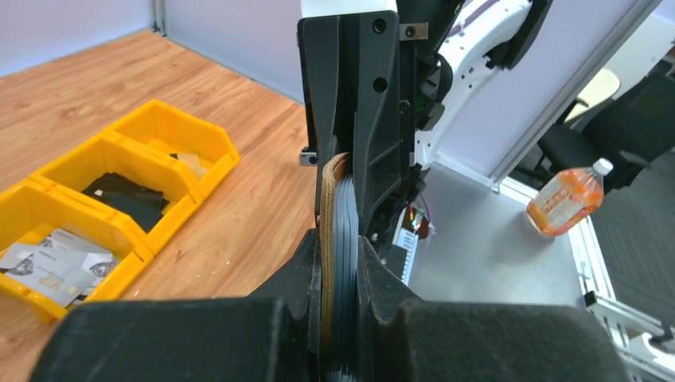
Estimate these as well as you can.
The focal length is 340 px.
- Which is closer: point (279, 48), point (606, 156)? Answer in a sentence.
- When point (279, 48) and point (606, 156) are compared by distance to the camera, the closer is point (279, 48).
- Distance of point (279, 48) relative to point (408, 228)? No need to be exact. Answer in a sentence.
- Going straight from point (408, 228) to point (279, 48) covers 58 cm.
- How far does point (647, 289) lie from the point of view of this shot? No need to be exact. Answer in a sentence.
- From the viewpoint of this photo, point (647, 289) is 220 cm away.
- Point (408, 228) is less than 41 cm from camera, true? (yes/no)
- no
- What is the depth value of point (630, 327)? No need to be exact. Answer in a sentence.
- From the viewpoint of this photo, point (630, 327) is 69 cm away.
